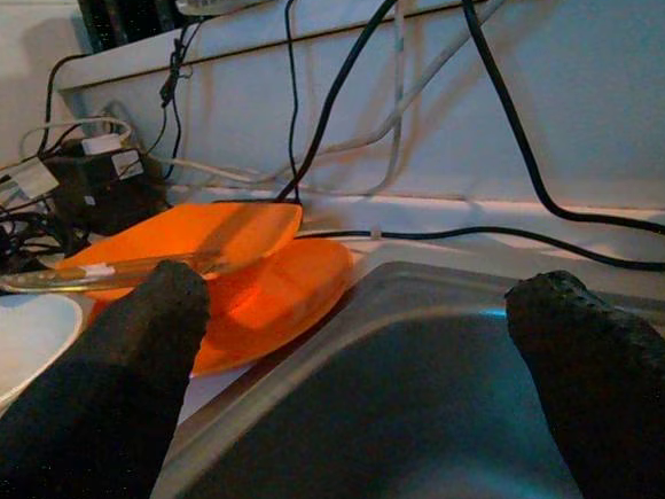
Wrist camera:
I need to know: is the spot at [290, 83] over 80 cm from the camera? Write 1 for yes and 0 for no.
0
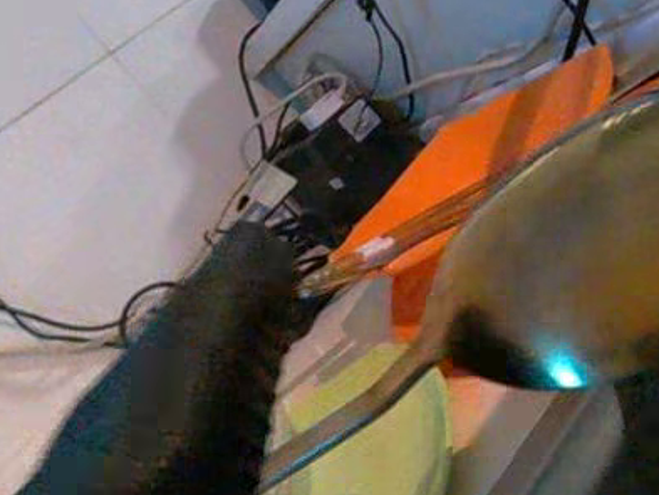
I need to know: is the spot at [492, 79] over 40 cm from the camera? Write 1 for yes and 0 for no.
1
